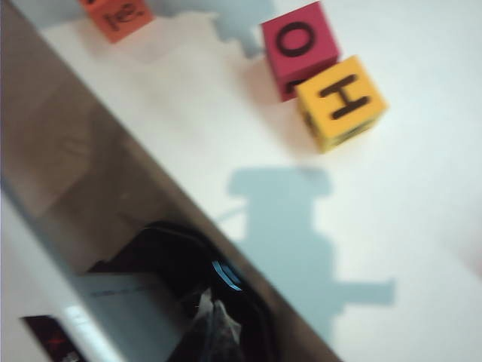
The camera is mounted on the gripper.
From the wrist camera, does the orange cube at [114, 14] show up left or right of the gripper? Answer in a sentence.

To reach the orange cube at [114, 14], the hand has to go left.

vertical distance from gripper axis to the orange cube at [114, 14] (end-effector frame)? Answer in a sentence.

In tool coordinates, the vertical delta from the gripper's pointing axis to the orange cube at [114, 14] is 4.5 centimeters up.

Give the along-axis distance from the fingertip plane to the orange cube at [114, 14]. Answer in a sentence.

For the fingertips to be even with the orange cube at [114, 14], the arm must advance 29.2 centimeters.

